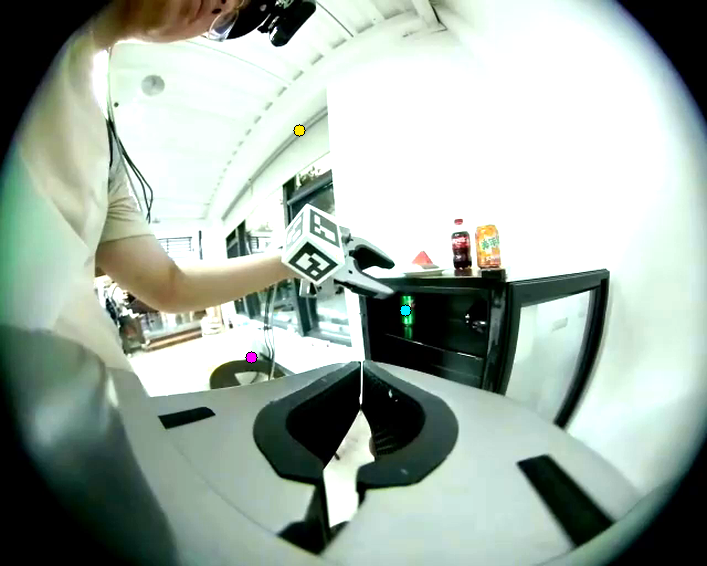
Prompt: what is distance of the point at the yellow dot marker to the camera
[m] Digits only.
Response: 1.29

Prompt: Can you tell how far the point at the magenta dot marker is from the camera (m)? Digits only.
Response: 1.45

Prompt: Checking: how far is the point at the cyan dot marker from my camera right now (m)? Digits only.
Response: 0.53

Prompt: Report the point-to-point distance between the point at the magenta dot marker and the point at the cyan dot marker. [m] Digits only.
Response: 1.71

